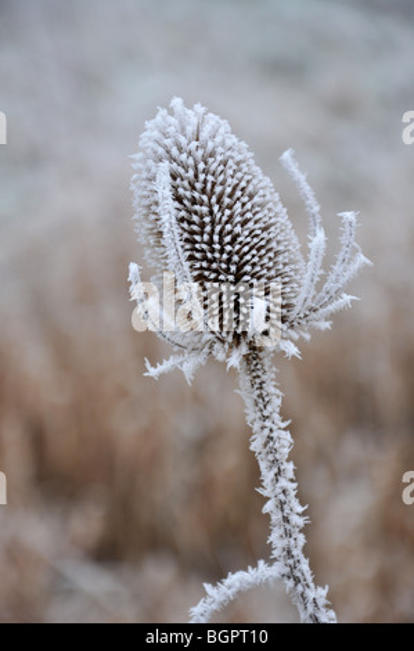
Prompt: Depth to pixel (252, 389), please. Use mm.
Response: approx. 244mm

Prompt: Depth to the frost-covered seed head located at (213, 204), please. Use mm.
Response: approx. 244mm

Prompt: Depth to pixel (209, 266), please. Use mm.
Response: approx. 247mm

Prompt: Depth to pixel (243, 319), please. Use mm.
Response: approx. 244mm

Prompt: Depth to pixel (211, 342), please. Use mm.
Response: approx. 249mm

